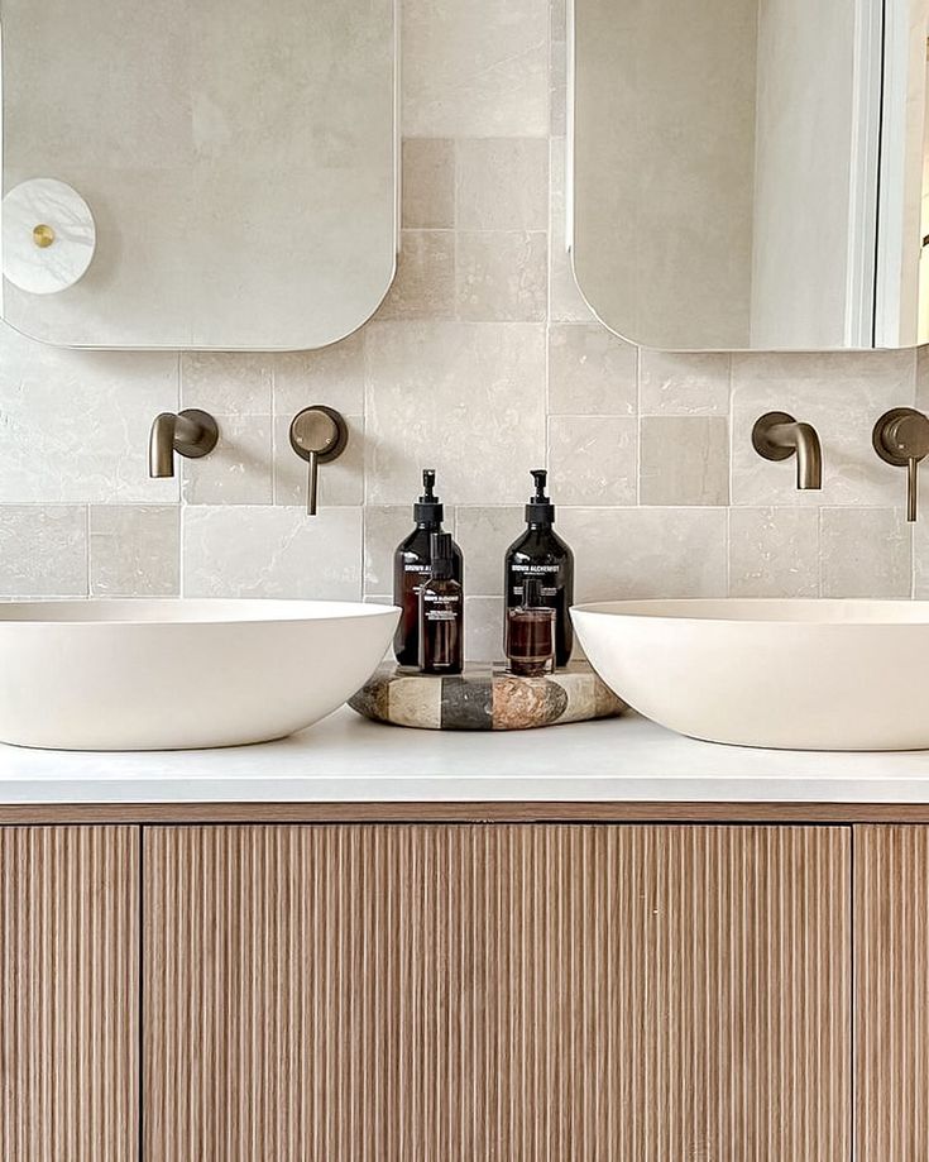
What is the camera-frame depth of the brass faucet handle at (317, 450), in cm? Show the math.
Edges: (292, 419), (316, 514)
Actual size parallel to the image plane ≈ 12.8 cm
Size in pixels = √((316 - 292)² + (514 - 419)²) = 98 px
Focal length ≈ 1340 px
Distance = focal length · actual size / size in pixels = 1340 · 12.8 / 98 = 175.0 cm
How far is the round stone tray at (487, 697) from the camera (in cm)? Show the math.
Edges: (348, 704), (621, 701)
Actual size parallel to the image plane ≈ 30.1 cm
Size in pixels = √((621 - 348)² + (704 - 701)²) = 273 px
Distance = focal length · actual size / size in pixels = 1340 · 30.1 / 273 = 147.7 cm
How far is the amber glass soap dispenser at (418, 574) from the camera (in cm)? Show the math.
Edges: (433, 469), (407, 669)
Actual size parallel to the image plane ≈ 24.6 cm
Size in pixels = √((433 - 407)² + (669 - 469)²) = 202 px
Distance = focal length · actual size / size in pixels = 1340 · 24.6 / 202 = 163.2 cm
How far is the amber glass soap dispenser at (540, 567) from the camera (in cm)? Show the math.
Edges: (539, 469), (561, 667)
Actual size parallel to the image plane ≈ 24.7 cm
Size in pixels = √((561 - 539)² + (667 - 469)²) = 199 px
Distance = focal length · actual size / size in pixels = 1340 · 24.7 / 199 = 166.3 cm
